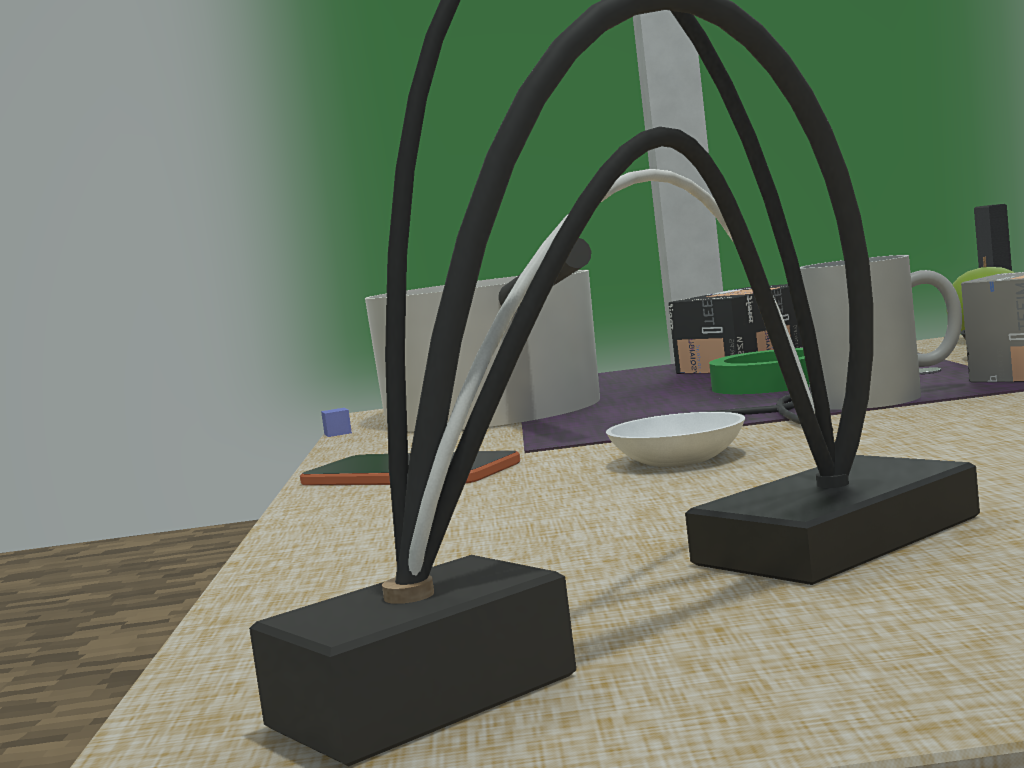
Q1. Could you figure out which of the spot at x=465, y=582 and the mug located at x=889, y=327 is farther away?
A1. The mug located at x=889, y=327

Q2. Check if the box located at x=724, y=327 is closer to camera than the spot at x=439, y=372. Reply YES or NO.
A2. NO

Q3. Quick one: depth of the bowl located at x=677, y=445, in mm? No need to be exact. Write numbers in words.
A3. Seven hundred fifty-six millimetres

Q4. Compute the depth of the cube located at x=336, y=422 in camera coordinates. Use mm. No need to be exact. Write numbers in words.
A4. One thousand one hundred twelve millimetres

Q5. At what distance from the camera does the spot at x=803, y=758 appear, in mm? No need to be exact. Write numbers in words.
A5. Three hundred forty-four millimetres

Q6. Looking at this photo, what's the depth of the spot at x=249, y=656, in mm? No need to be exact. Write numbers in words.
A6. Four hundred ninety-nine millimetres

